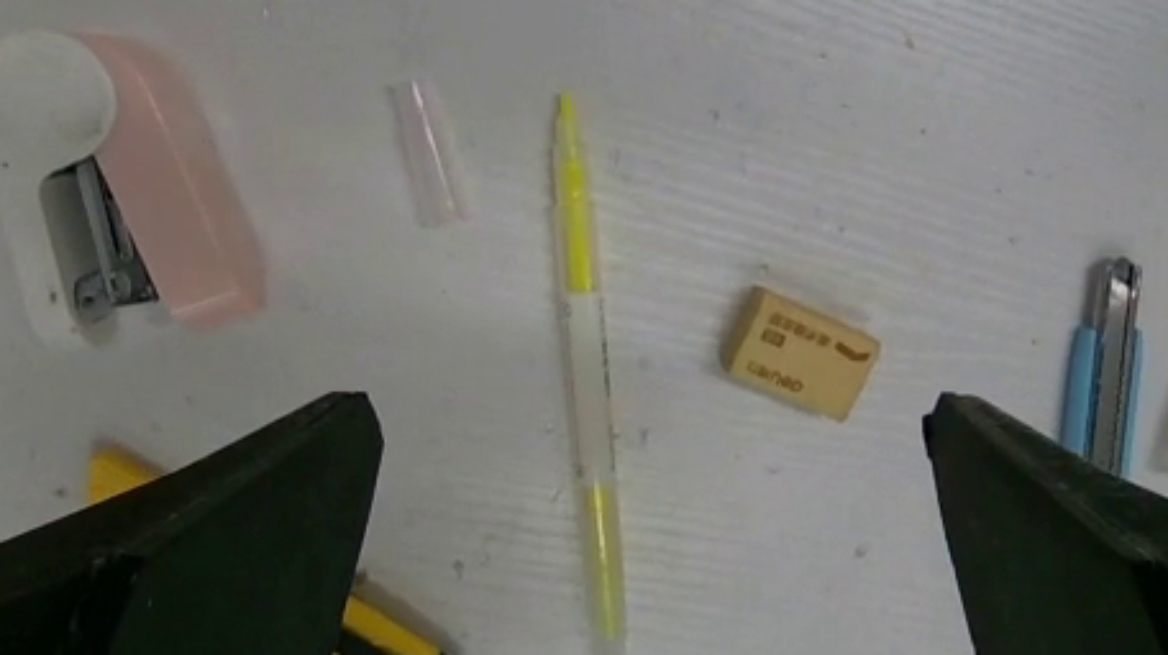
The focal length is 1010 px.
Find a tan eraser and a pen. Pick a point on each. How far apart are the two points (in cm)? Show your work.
Tan eraser: at (790, 351), depth ≈ 24.0 cm
Pen: at (572, 200), depth ≈ 23.3 cm
Difference across the image ≈ 6.2 cm
Depth difference = 24.0 − 23.3 = 0.7 cm
Straight-line distance = √(difference across the image² + depth difference²) = √(6.2² + 0.7²) = 6.2 cm
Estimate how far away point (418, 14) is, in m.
0.221
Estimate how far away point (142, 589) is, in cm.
8.7
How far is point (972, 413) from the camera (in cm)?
13.0
